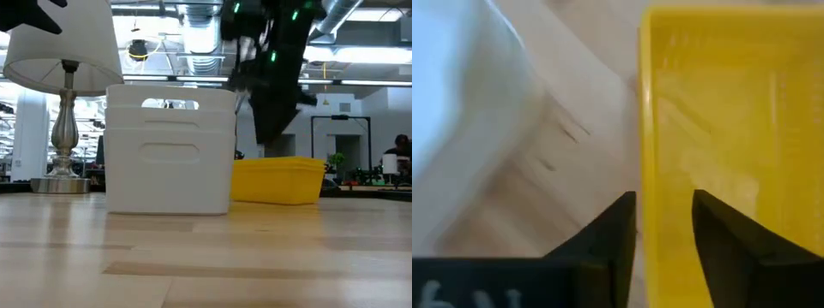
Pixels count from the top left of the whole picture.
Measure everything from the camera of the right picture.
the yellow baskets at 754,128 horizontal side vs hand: right
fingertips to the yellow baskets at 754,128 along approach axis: 0.101m
